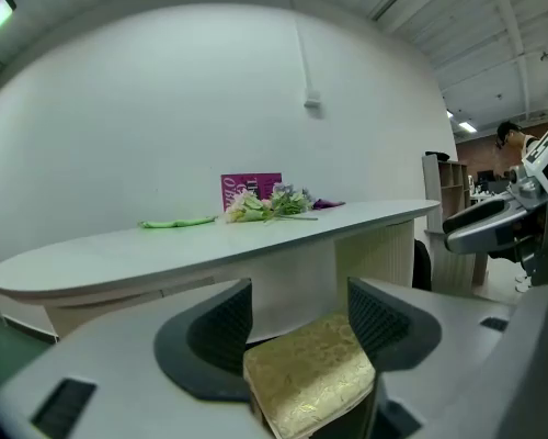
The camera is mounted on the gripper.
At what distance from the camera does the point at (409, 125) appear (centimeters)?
about 85.7 centimetres
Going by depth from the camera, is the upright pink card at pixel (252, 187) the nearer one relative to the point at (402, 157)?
yes
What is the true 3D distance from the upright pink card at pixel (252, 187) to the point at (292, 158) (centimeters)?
about 24.9 centimetres
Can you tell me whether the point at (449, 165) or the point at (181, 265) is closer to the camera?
the point at (181, 265)
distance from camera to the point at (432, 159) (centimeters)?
about 81.5 centimetres
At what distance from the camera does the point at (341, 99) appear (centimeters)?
about 73.3 centimetres
